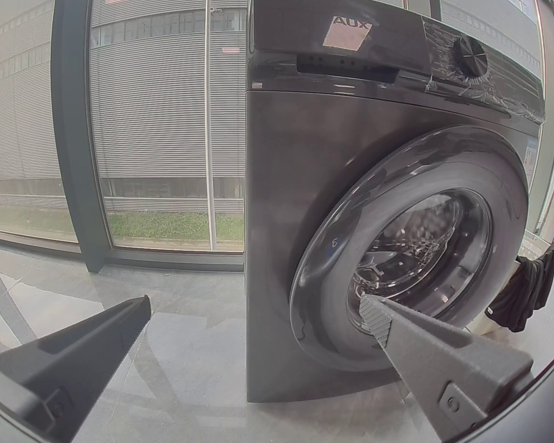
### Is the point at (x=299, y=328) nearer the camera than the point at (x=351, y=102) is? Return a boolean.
false

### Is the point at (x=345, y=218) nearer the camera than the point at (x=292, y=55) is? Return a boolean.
false

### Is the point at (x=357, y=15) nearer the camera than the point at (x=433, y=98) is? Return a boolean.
true

